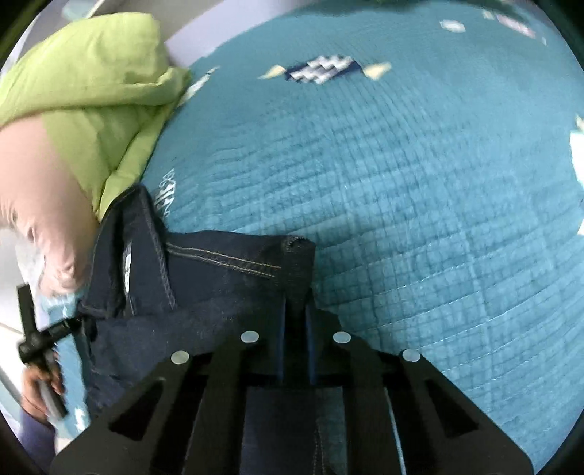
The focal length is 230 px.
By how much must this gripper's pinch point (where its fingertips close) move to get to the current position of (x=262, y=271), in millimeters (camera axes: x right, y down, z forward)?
(-20, -16, 12)

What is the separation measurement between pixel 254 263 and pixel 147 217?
14.4cm

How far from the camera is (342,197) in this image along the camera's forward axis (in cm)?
14.1

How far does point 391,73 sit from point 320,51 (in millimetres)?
127

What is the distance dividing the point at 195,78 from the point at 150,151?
25.3 centimetres

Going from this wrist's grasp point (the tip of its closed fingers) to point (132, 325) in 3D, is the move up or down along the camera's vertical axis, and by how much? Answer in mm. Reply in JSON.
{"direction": "down", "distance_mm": 44}

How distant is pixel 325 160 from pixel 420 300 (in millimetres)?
113

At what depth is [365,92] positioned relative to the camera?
0.166m

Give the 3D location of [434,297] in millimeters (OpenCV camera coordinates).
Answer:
(74, 31, 98)

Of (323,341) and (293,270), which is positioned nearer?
(323,341)

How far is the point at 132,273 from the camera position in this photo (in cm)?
18.8

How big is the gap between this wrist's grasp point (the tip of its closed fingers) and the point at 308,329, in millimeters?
44

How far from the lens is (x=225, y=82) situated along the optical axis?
1.003 ft

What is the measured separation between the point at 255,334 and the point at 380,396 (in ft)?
0.163

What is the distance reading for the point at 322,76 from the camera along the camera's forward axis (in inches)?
7.89

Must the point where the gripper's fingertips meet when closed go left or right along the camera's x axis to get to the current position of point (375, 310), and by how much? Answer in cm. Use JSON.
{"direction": "right", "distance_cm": 4.3}

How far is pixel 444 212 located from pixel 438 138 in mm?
60

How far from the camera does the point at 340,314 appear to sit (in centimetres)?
11.7

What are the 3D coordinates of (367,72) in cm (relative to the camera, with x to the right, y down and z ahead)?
(7.7, -17.0, 17.6)

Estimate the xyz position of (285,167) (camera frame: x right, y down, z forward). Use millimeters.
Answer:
(-5, -56, 170)

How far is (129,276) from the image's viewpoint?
8.03 inches

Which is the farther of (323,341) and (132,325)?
(132,325)

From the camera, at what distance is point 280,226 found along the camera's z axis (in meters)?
0.152

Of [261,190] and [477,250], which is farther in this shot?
[261,190]

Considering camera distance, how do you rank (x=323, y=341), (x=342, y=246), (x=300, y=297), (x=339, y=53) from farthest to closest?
(x=339, y=53) > (x=342, y=246) > (x=300, y=297) > (x=323, y=341)

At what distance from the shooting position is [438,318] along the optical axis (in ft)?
0.304

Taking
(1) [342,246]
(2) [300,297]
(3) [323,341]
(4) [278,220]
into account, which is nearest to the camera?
(3) [323,341]
